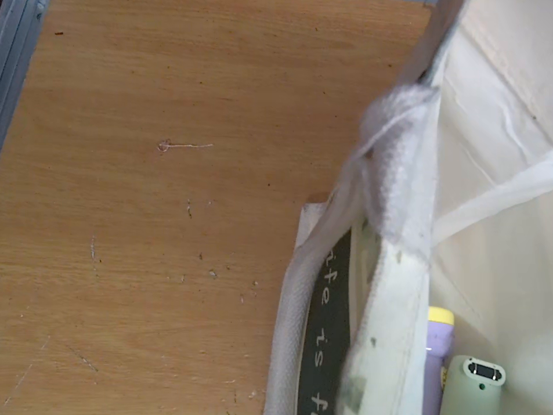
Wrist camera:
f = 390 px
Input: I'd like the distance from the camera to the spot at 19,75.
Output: 45.2 centimetres.
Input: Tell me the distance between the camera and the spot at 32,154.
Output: 40.5 centimetres, roughly.
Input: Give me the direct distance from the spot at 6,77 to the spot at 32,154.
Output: Around 10.6 centimetres, point to point.
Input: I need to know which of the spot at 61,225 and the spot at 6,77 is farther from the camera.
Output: The spot at 6,77 is further away.
